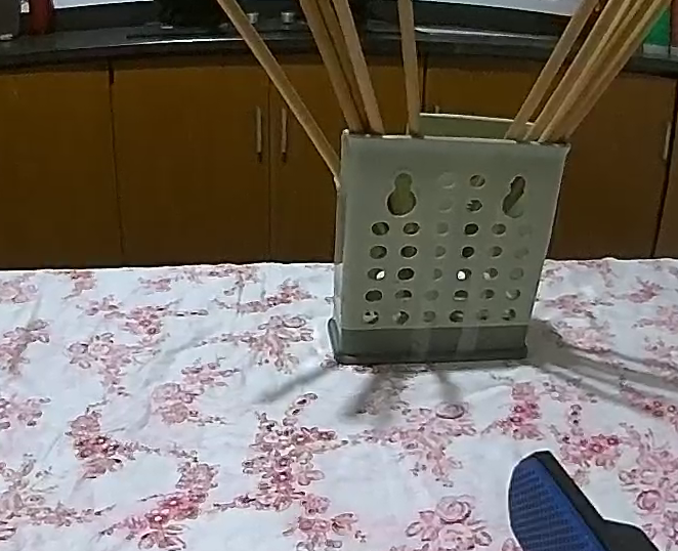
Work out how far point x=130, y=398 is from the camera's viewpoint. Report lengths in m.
0.333 m
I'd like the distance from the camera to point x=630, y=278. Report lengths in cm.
53.5 cm
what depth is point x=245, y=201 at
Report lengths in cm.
152.0 cm
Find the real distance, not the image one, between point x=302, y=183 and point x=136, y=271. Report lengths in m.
1.065 m
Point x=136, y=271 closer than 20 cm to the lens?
nope
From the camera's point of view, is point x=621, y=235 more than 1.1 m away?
yep
